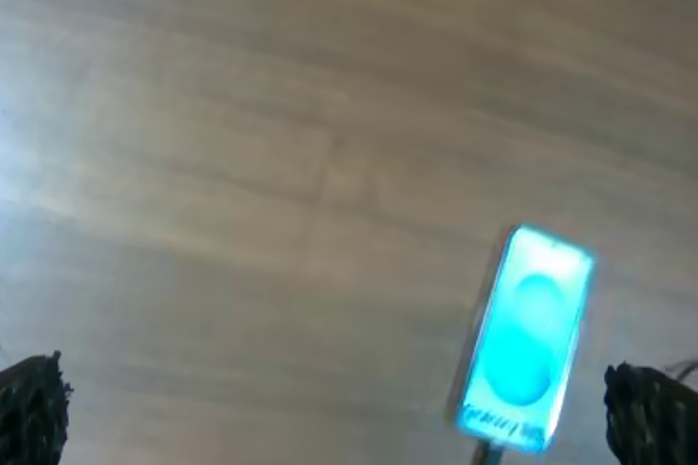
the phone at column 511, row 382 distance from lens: 41 centimetres.
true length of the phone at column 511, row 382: 15 centimetres.
